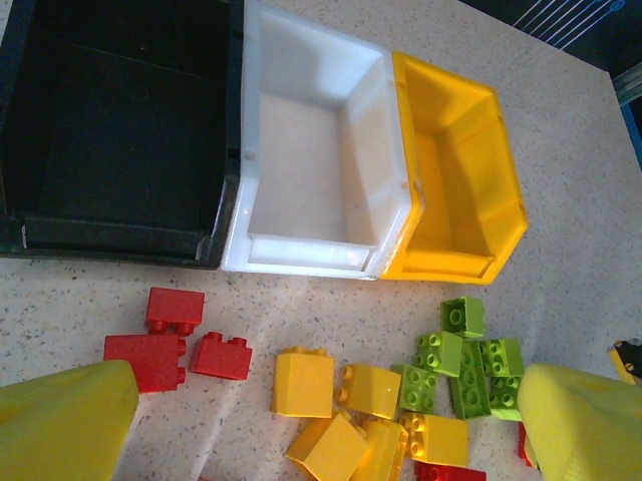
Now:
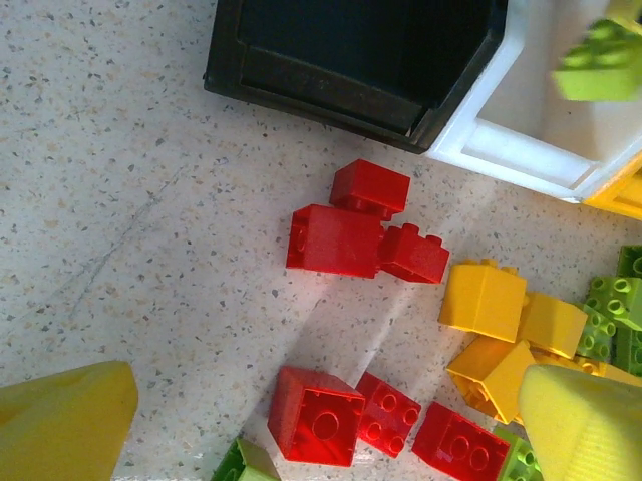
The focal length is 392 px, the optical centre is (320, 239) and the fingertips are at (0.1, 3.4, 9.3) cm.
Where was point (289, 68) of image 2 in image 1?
[68, 228]
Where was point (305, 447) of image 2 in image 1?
out of view
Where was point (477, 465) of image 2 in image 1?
out of view
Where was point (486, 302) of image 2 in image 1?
[295, 387]
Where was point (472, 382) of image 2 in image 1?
[300, 464]
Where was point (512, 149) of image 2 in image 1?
[294, 251]
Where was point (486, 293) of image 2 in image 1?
[294, 379]
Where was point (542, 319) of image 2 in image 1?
[363, 388]
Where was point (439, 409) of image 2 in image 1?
out of view
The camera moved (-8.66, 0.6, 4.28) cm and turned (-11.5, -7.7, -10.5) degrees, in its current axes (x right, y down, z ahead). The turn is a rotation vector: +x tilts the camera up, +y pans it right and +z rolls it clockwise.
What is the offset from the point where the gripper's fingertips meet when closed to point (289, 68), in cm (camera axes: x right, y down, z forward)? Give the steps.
In image 1: (68, 228)
Lens distortion: small
Corrected for the turn = (68, 228) rotated by (11.5, 7.7, 10.5) degrees = (142, 112)
Disparity in x = 142 - 289 = -147 px
Pixels from centre = 142 - 320 = -178 px
Depth = (focal length · move right - pixels from centre · move ahead) / disparity = (392 · (-8.66) - (-178) · 4.28) / (-147) = (-3394.72 - (-761.84)) / (-147) = -2632.88 / (-147) = 17.9 cm
Right of the camera = (x - centre x) · depth / focal length = (289 - 320) · 17.9 / 392 = -1.4 cm
Down from the camera = (y - centre y) · depth / focal length = (68 - 239) · 17.9 / 392 = -7.8 cm
From the fingertips = (right, down, depth) - fingertips = (-1.4, -7.8, 17.9) - (0.1, 3.4, 9.3) = (-1.5, -11.2, 8.6) cm
Would the fingertips close on that exact spot? no
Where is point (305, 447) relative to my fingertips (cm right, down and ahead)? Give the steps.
In image 1: out of view, so can't triangulate
Depth ≈ 17.0 cm
Right of the camera = (x - centre x) · depth / focal length = (305 - 320) · 17.0 / 392 = -0.7 cm
Down from the camera = (y - centre y) · depth / focal length = (447 - 239) · 17.0 / 392 = 9.0 cm
From the fingertips = (right, down, depth) - fingertips = (-0.7, 9.0, 17.0) - (0.1, 3.4, 9.3) = (-0.8, 5.6, 7.7) cm
Would the fingertips close on that exact spot? no
